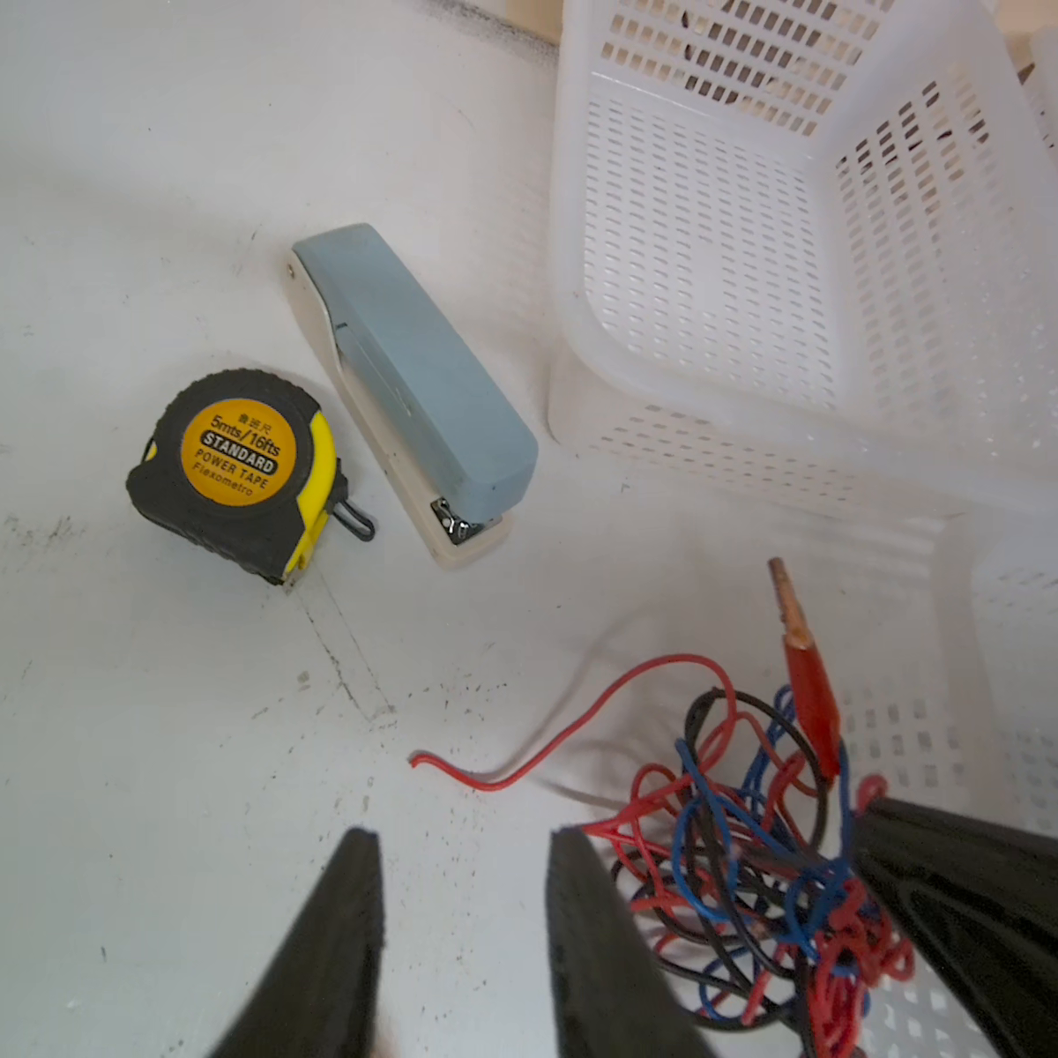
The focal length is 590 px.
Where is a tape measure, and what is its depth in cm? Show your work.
Position in the image: (236, 479)
Endpoints: (159, 420), (374, 530)
Size in the image = sqrt((374 - 159)**2 + (530 - 420)**2) = 242 px
True size ~ 9.3 cm
Depth = focal length * true size / size in the image = 590 * 9.3 / 242 = 22.7 cm
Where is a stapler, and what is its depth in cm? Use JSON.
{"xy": [454, 446], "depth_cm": 21.4}
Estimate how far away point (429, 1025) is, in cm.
20.7
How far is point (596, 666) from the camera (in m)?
0.266
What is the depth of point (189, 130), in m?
0.315
